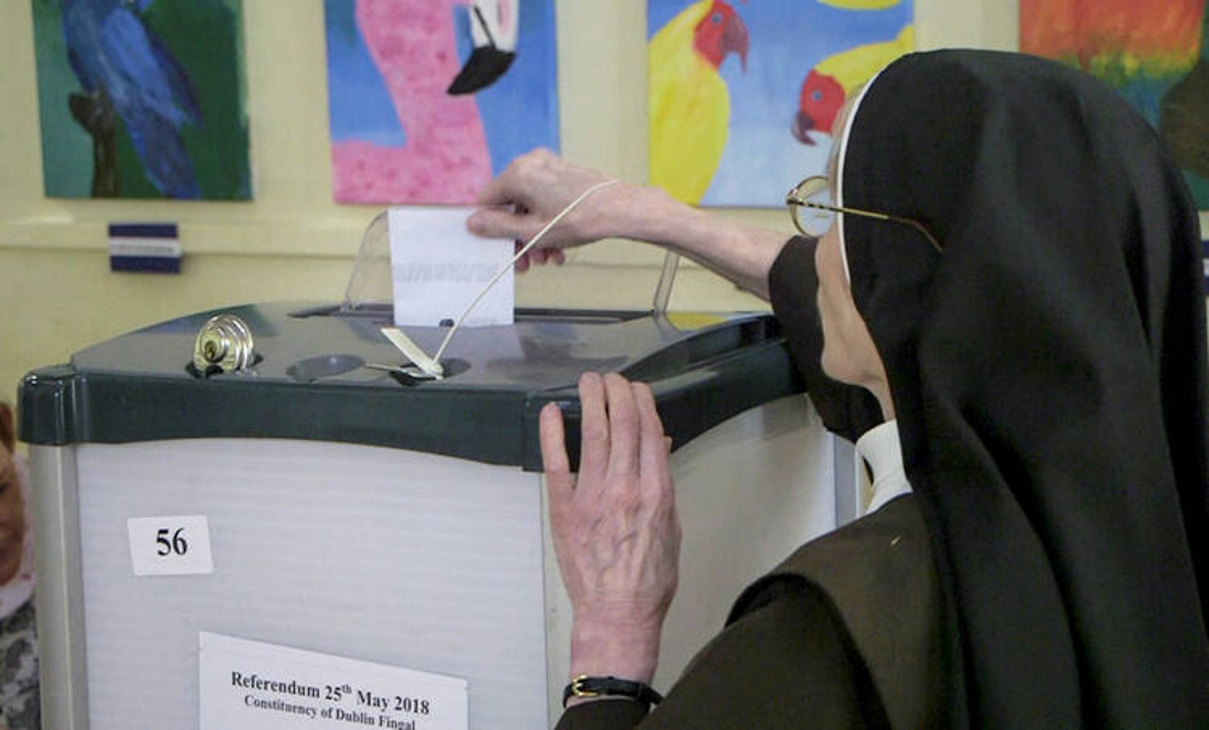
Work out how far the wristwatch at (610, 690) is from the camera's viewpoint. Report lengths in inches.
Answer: 56.5 inches
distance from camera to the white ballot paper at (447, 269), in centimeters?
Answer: 167.8 centimeters
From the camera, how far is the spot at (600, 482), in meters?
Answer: 1.463 meters
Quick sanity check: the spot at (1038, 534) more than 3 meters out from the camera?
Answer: no
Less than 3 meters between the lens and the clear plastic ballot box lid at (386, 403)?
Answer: yes
